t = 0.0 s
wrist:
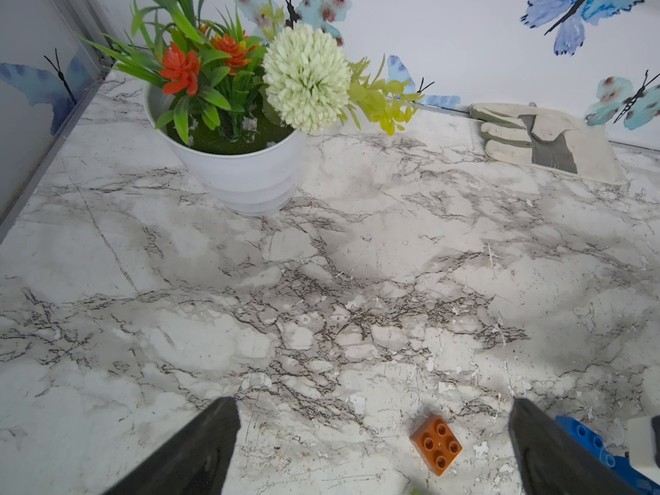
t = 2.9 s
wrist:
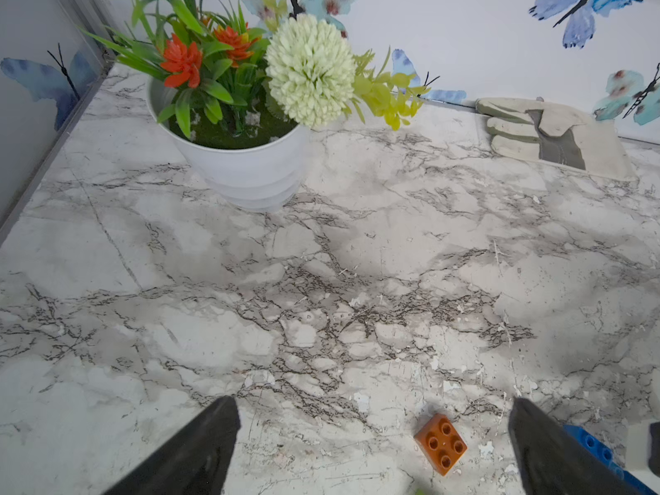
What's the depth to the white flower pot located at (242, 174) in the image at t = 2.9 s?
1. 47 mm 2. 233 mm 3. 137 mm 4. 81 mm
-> 2. 233 mm
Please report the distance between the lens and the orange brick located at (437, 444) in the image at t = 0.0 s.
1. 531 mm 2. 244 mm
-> 2. 244 mm
